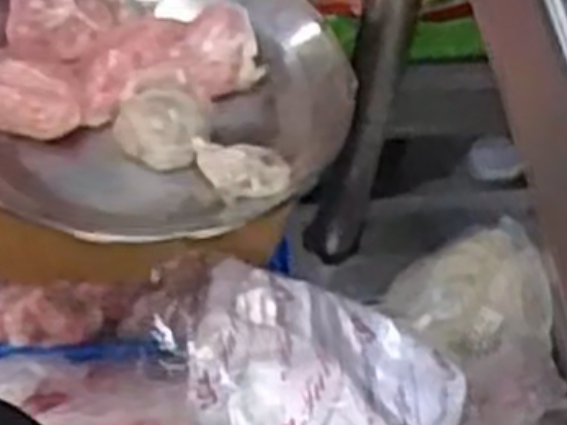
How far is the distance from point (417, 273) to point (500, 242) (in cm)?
5.6

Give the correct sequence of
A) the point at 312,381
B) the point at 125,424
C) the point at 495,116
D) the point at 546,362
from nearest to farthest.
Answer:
the point at 312,381 → the point at 125,424 → the point at 546,362 → the point at 495,116

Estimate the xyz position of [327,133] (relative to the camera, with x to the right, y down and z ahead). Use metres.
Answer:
(0.023, -0.042, 0.662)

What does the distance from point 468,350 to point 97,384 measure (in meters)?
0.229

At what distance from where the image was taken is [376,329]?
2.290 feet

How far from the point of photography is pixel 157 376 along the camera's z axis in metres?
0.687

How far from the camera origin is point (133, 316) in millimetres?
730

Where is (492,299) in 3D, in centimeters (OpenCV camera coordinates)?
(13.2, 5.5, 80.1)

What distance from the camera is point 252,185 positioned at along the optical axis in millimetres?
648

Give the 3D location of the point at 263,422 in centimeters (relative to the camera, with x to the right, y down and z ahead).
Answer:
(-1.0, 10.4, 62.5)

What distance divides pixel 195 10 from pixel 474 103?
0.215m

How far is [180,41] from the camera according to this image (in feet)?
2.313

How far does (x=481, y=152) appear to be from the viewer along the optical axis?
37.85 inches

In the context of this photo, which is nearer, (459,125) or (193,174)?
(193,174)

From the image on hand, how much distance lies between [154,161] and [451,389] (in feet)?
0.682

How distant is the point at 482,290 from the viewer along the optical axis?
2.638ft

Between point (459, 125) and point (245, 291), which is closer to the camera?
point (245, 291)

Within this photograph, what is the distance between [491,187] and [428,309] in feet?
0.727

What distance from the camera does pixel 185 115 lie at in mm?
672

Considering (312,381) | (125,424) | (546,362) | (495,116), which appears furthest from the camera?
(495,116)

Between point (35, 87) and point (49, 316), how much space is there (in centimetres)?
13.2

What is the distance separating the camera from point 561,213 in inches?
35.99

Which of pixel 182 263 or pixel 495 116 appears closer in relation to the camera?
pixel 182 263
